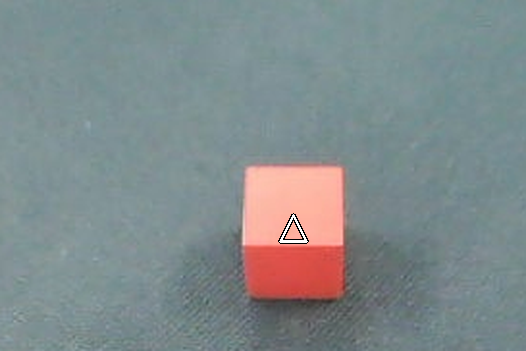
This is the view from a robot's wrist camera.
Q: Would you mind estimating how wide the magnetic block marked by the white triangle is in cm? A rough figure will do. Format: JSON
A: {"result_cm": 3}
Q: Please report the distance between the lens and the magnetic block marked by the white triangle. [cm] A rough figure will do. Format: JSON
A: {"result_cm": 33}
